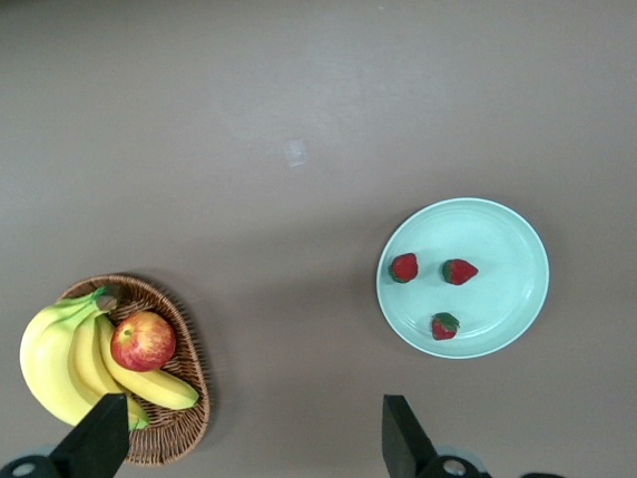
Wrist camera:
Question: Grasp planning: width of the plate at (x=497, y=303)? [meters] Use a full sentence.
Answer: Measured across, the plate at (x=497, y=303) comes to 0.196 metres.

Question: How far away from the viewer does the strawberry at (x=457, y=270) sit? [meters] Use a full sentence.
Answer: The strawberry at (x=457, y=270) has a depth from the camera of 0.498 metres.

